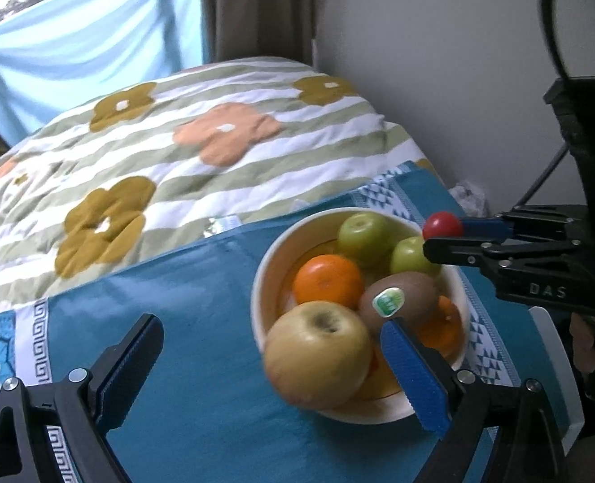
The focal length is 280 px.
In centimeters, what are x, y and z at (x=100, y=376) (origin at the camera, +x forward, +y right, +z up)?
(6.0, -5.9, -4.2)

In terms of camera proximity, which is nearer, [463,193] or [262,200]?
[262,200]

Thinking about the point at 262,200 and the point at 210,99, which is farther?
the point at 210,99

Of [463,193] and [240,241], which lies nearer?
[240,241]

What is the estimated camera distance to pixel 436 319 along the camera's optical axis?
0.629ft

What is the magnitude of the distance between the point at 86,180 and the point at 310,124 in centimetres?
64.5

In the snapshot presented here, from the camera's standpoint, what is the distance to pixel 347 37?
3.041ft

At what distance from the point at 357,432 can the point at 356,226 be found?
7.13 inches

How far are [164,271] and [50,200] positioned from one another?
62.2 centimetres

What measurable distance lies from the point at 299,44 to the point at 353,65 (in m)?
0.348

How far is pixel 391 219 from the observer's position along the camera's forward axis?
0.899 ft

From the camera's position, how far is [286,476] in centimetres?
16.1

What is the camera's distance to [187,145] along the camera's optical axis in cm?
63.8

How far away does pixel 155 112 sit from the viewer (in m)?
0.735

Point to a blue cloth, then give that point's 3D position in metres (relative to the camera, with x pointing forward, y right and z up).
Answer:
[194,339], at (0.221, -0.089, -0.087)

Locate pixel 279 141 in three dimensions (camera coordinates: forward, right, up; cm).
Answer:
(68.4, -4.4, 26.1)

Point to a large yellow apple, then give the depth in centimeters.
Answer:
(318, 355), 14.4 centimeters

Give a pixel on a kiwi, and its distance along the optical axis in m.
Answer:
(401,299), 0.181 m

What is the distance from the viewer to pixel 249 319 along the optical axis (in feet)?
0.776

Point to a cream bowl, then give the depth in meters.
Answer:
[260,290], 0.217 meters

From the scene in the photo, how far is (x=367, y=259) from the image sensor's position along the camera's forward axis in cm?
24.4
